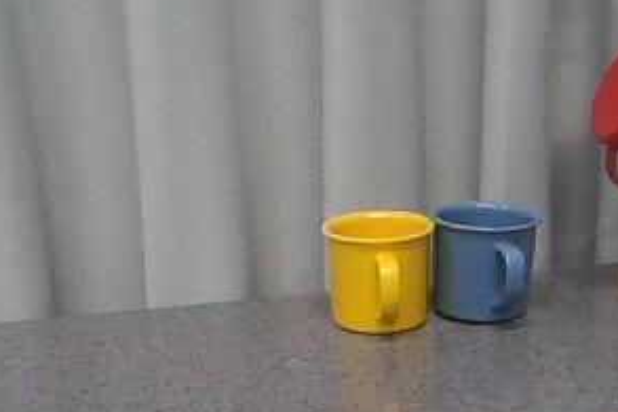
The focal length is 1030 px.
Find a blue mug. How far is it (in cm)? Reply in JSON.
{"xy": [481, 241], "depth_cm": 68.0}
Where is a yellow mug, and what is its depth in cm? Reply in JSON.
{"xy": [378, 248], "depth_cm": 66.4}
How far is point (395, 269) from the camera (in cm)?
66.3
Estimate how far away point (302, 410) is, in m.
0.586
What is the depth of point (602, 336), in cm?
67.6
